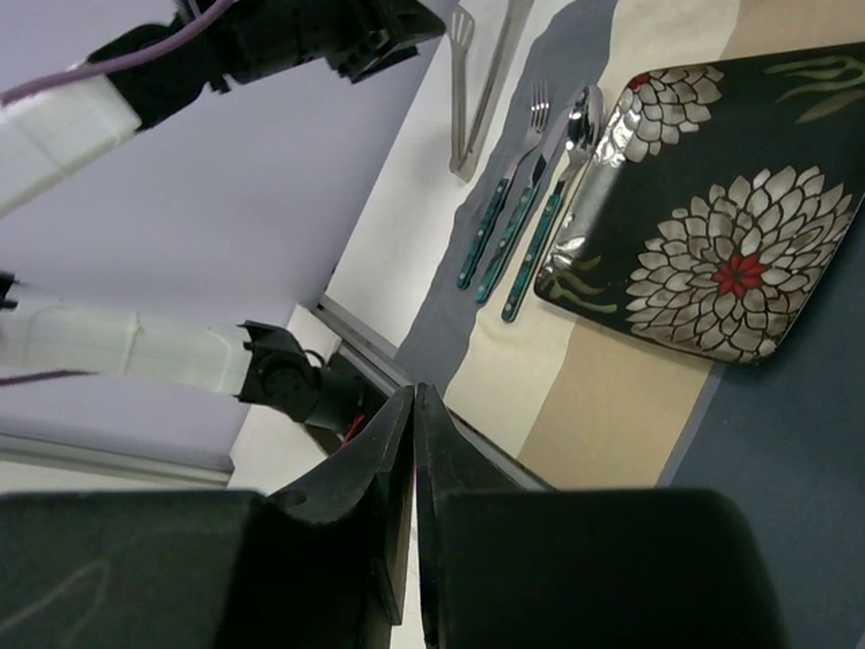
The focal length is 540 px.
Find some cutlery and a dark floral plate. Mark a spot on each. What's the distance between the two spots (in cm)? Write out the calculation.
Cutlery: pixel (538, 111), depth ≈ 51.8 cm
Dark floral plate: pixel (707, 222), depth ≈ 34.2 cm
Gap in the image plane ≈ 16.1 cm
Depth gap = 51.8 - 34.2 = 17.6 cm
Total distance = sqrt(gap in the image plane^2 + depth gap^2) = sqrt(16.1^2 + 17.6^2) = 23.9 cm
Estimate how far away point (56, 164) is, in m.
0.382
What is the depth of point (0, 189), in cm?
37.2
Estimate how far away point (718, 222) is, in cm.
33.6
